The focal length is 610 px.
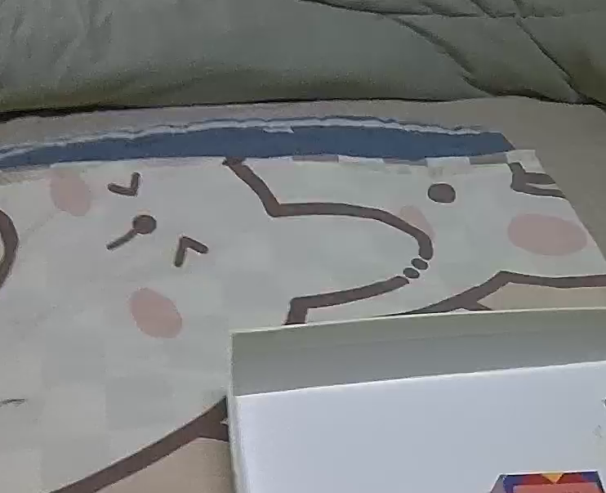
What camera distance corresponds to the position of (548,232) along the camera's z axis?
1.583 ft

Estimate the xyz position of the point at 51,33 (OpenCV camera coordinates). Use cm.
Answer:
(-27.1, -23.7, 58.3)

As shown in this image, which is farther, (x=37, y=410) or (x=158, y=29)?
(x=158, y=29)

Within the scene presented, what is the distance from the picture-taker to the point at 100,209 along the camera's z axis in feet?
1.442

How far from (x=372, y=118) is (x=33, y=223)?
349 mm

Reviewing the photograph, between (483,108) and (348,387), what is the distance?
1.551 feet

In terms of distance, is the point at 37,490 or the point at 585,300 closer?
the point at 37,490

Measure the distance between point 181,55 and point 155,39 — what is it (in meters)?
0.034

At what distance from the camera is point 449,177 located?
53.5cm

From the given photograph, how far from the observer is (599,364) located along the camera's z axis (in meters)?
0.382

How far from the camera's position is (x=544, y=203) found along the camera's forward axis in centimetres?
50.8

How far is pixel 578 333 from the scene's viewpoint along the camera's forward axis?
0.367 m

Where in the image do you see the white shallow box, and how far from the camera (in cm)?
[291,356], 33.6 cm

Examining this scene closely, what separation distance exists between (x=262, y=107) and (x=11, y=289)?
35.1 cm

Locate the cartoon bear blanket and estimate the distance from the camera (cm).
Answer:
(30, 324), 37.0 cm

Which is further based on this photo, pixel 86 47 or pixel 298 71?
pixel 298 71

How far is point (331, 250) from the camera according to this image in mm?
451

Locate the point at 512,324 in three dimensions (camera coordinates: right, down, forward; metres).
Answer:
(0.126, 0.045, 0.352)

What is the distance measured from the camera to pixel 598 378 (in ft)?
1.222
